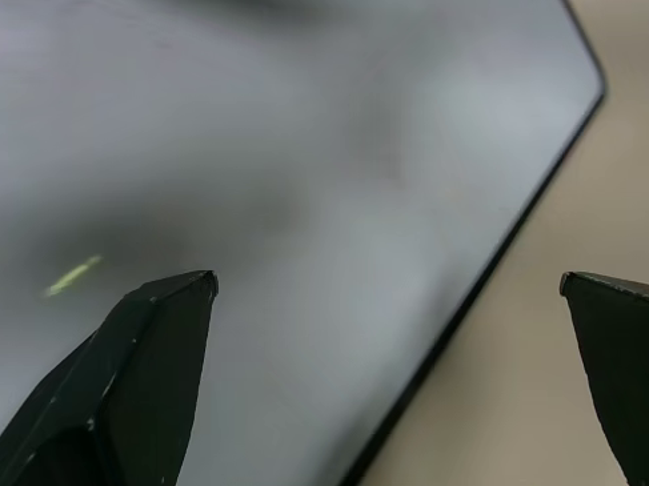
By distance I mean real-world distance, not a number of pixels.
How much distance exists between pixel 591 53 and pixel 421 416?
0.637 feet

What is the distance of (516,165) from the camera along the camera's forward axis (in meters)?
0.192

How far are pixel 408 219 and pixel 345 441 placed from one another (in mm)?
65

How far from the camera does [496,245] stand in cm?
17.6

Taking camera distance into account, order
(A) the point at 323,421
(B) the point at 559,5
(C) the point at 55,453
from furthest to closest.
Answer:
(B) the point at 559,5, (A) the point at 323,421, (C) the point at 55,453

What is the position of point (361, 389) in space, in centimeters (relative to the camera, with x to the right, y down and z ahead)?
(1.0, 3.8, 13.6)

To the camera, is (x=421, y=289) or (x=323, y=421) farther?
(x=421, y=289)

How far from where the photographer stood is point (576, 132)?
0.718 feet

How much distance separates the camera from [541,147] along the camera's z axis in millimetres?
203

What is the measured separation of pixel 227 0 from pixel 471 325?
0.374 feet

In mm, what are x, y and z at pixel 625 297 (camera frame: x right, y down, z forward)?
(48, 9, 81)

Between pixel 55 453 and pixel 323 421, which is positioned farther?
pixel 323 421

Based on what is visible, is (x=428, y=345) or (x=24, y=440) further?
(x=428, y=345)

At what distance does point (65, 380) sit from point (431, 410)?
0.343ft

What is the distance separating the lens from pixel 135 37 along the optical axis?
0.389 ft

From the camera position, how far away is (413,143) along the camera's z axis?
163 mm

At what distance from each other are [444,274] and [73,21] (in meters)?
0.115

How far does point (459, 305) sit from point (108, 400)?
118 mm

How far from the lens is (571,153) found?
21.3 centimetres

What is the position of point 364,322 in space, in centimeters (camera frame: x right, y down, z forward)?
(1.1, 2.1, 14.0)

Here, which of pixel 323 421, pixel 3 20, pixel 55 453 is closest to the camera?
pixel 55 453

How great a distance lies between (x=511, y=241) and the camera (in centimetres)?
18.0

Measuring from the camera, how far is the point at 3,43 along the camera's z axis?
104mm
